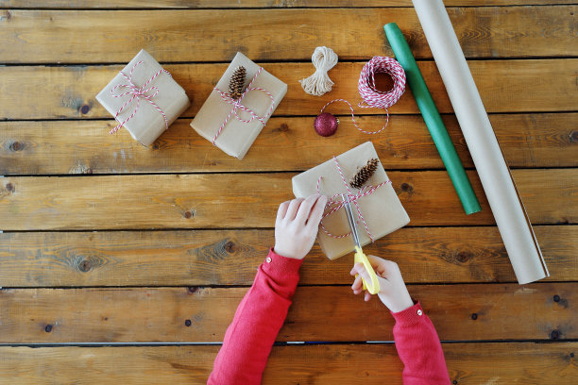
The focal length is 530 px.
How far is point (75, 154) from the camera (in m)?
1.164
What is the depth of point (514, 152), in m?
1.168
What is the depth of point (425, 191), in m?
1.153
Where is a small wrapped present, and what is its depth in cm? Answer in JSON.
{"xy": [363, 199], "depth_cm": 107.1}
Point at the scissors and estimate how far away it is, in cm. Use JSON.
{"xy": [359, 250], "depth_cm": 103.2}
